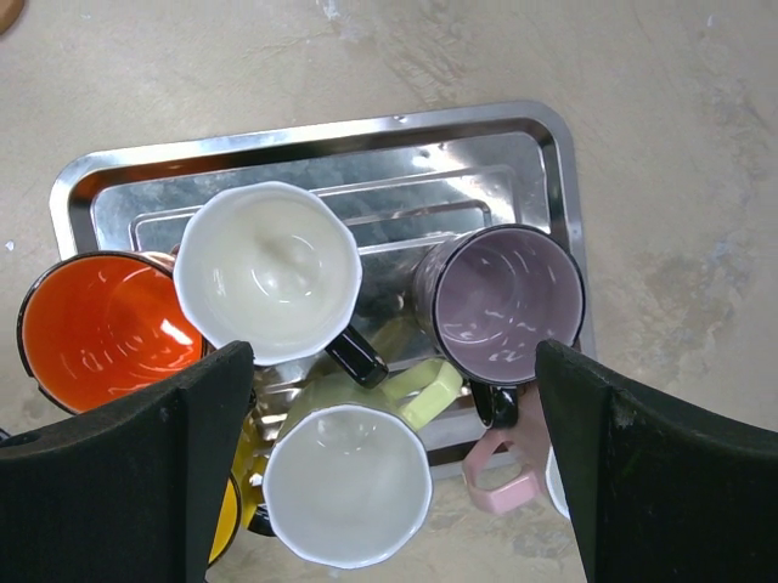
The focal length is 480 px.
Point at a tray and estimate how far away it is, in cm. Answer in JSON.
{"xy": [411, 181], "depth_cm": 33.6}
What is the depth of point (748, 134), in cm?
36.9
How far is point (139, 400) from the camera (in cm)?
9.6
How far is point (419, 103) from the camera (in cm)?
33.2
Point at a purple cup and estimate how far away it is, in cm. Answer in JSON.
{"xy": [499, 290], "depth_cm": 34.3}
